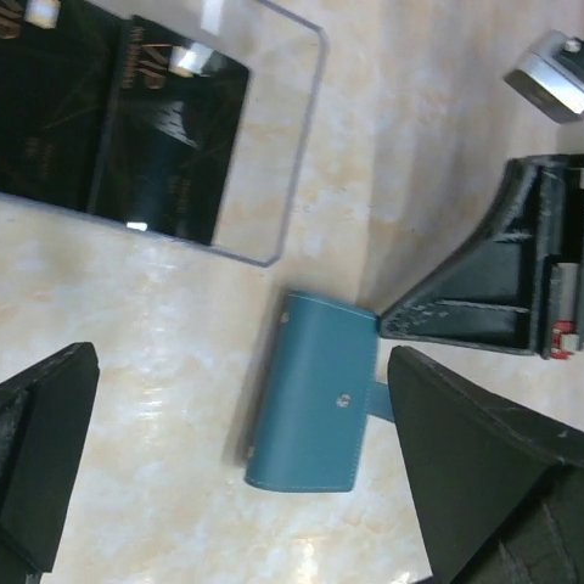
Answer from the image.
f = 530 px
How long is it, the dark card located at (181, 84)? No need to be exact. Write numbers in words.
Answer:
Eight centimetres
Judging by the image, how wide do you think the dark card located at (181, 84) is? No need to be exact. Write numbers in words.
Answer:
Six centimetres
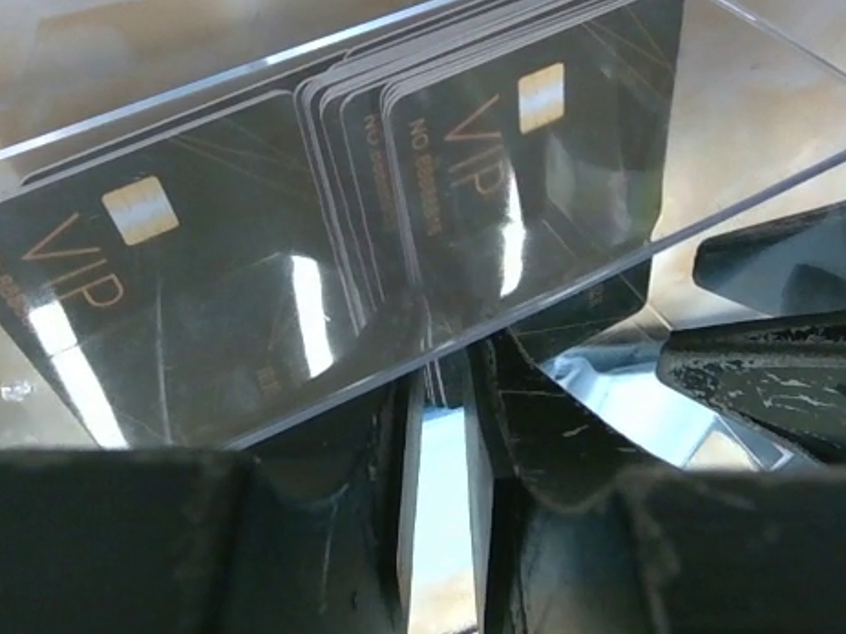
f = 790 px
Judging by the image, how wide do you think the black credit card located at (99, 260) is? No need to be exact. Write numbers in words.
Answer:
Five centimetres
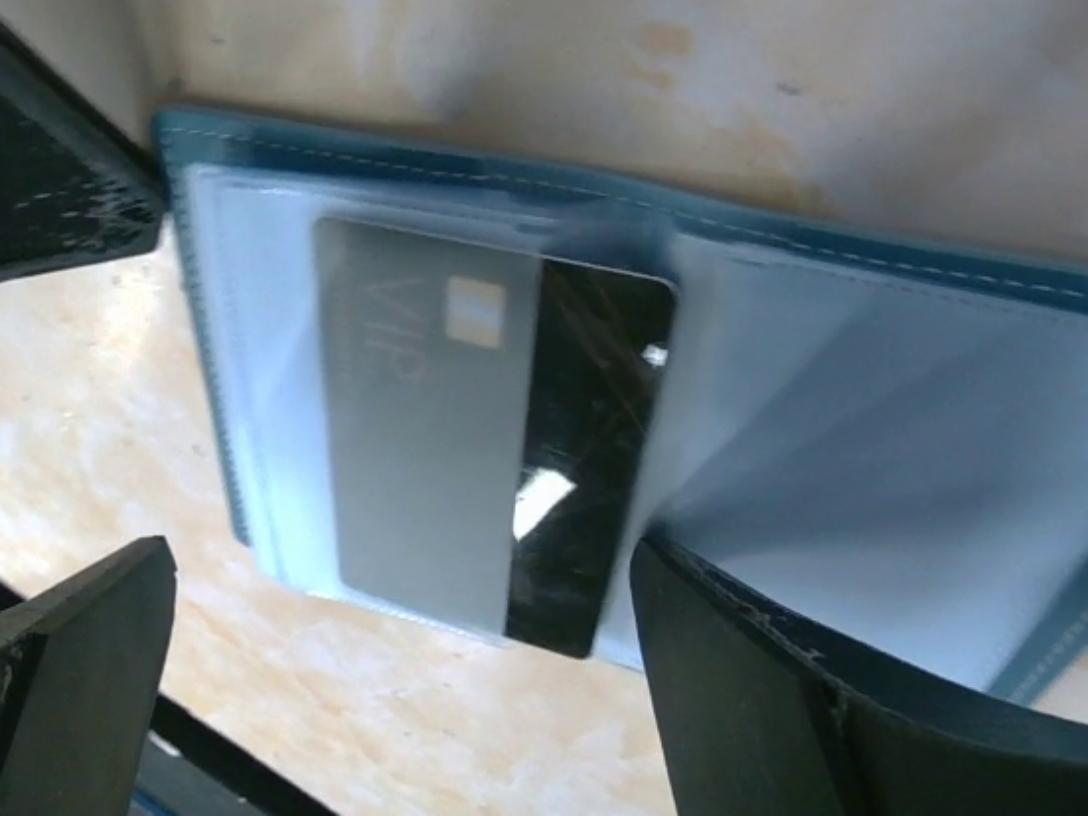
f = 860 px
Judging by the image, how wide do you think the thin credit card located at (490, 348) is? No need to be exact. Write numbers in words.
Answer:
Five centimetres
